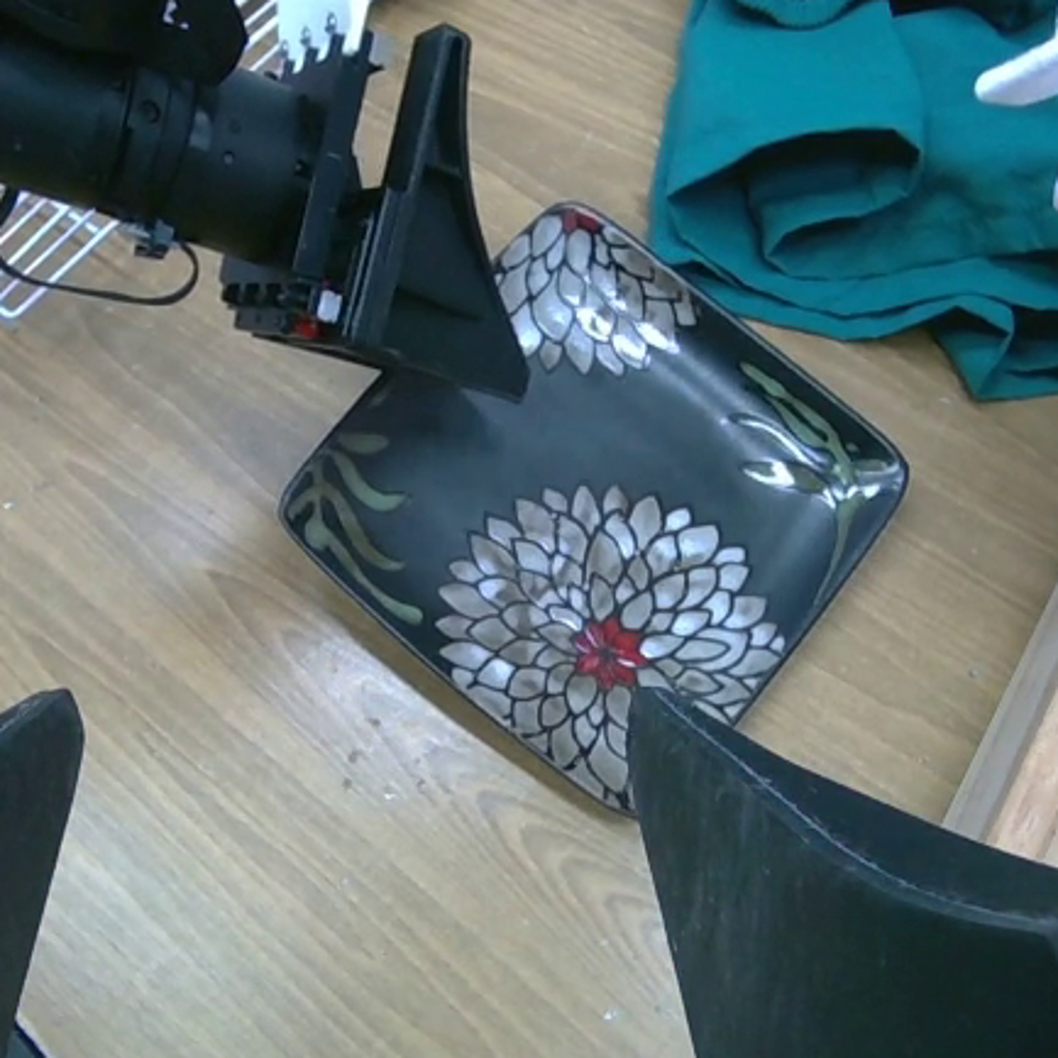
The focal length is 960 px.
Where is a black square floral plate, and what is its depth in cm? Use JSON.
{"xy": [594, 541], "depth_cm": 39.9}
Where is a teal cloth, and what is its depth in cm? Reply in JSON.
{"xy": [846, 199], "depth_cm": 41.7}
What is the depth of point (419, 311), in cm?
31.8
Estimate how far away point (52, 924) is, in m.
0.385
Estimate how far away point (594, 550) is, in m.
0.398
